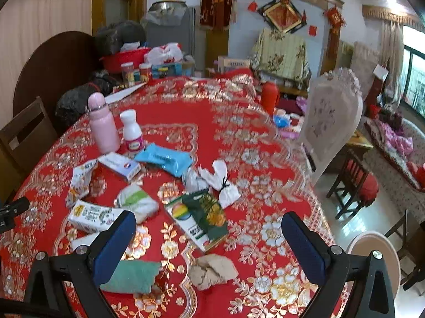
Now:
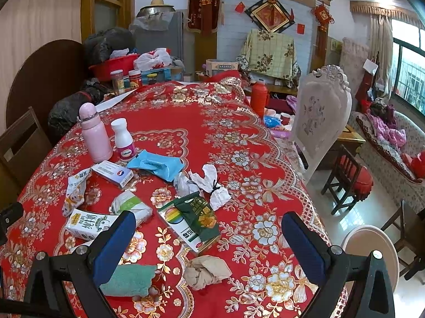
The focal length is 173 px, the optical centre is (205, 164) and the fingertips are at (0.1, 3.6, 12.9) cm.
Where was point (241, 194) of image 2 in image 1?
[250, 192]
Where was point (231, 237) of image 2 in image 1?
[238, 236]
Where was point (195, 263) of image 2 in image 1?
[201, 262]
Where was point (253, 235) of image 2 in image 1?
[261, 235]
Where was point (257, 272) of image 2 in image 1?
[263, 274]
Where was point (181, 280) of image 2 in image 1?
[186, 279]
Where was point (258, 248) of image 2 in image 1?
[265, 249]
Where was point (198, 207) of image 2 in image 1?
[206, 204]
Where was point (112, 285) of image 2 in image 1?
[113, 281]
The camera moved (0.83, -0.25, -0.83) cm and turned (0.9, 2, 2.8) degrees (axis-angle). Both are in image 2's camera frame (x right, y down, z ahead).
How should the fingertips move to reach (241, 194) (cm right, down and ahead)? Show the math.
In image 1: (250, 192)
Lens distortion: small
Corrected for the turn = (250, 192) rotated by (-0.9, -2, -2.8) degrees = (245, 192)
Parallax in x = 245 - 241 = 4 px, too small to triangulate
Depth by eye ≈ 35.2 cm
Right of the camera ≈ 7.4 cm
Down from the camera ≈ 6.3 cm
From the fingertips = (right, down, depth) - fingertips = (7.4, 6.3, 35.2) - (0.1, 3.6, 12.9) = (7.3, 2.7, 22.3) cm
Is that point where the fingertips would close? no
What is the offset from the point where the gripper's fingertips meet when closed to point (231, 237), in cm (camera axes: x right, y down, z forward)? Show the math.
In image 1: (238, 236)
Lens distortion: small
Corrected for the turn = (238, 236) rotated by (-0.9, -2, -2.8) degrees = (236, 237)
Parallax in x = 236 - 231 = 5 px, too small to triangulate
Depth by eye ≈ 27.6 cm
Right of the camera ≈ 4.3 cm
Down from the camera ≈ 12.5 cm
From the fingertips = (right, down, depth) - fingertips = (4.3, 12.5, 27.6) - (0.1, 3.6, 12.9) = (4.2, 8.9, 14.7) cm
Is that point where the fingertips would close? no
